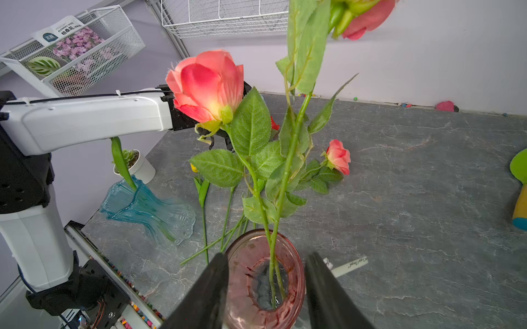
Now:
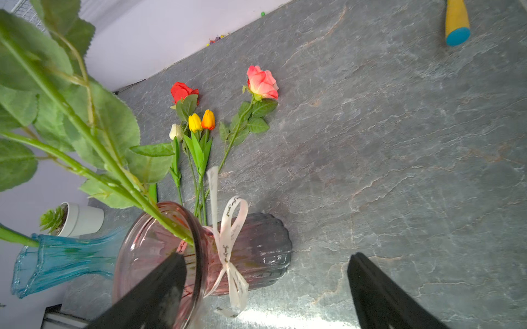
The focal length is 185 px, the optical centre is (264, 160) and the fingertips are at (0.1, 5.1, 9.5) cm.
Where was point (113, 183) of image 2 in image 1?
[264, 207]
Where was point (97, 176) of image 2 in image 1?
[260, 199]
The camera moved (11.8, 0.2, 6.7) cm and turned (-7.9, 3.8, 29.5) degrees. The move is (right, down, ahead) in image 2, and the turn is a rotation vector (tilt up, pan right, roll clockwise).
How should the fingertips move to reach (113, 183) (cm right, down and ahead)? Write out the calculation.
Same point in image 1: (264, 207)
Lens distortion: small
Corrected for the turn = (264, 207) rotated by (7.9, -3.8, -29.5) degrees = (269, 179)
Parallax in x = 269 − 113 = 156 px
Pixels from centre = 269 − 264 = 5 px
Depth = (focal length × move right − pixels from centre × move ahead) ÷ parallax = (185 × 11.8 − 5 × 6.7) ÷ 156 = (2183 − 33.5) ÷ 156 = 2149.5 ÷ 156 = 13.8 cm
Right of the camera ≈ -11.4 cm
Down from the camera ≈ 1.6 cm
Offset = (right, down, depth) − fingertips = (-11.4, 1.6, 13.8) − (0.1, 5.1, 9.5) = (-11.5, -3.5, 4.3) cm
Between the fingers? no
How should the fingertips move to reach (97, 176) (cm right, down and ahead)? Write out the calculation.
Same point in image 1: (260, 199)
Lens distortion: small
Corrected for the turn = (260, 199) rotated by (7.9, -3.8, -29.5) degrees = (261, 174)
Parallax in x = 261 − 97 = 164 px
Pixels from centre = 261 − 264 = -3 px
Depth = (focal length × move right − pixels from centre × move ahead) ÷ parallax = (185 × 11.8 − (-3) × 6.7) ÷ 164 = (2183 − (-20.1)) ÷ 164 = 2203.1 ÷ 164 = 13.4 cm
Right of the camera = (x − centre x) × depth ÷ focal length = (97 − 264) × 13.4 ÷ 185 = -12.1 cm
Down from the camera = (y − centre y) × depth ÷ focal length = (176 − 160) × 13.4 ÷ 185 = 1.2 cm
Offset = (right, down, depth) − fingertips = (-12.1, 1.2, 13.4) − (0.1, 5.1, 9.5) = (-12.2, -3.9, 3.9) cm
Between the fingers? no
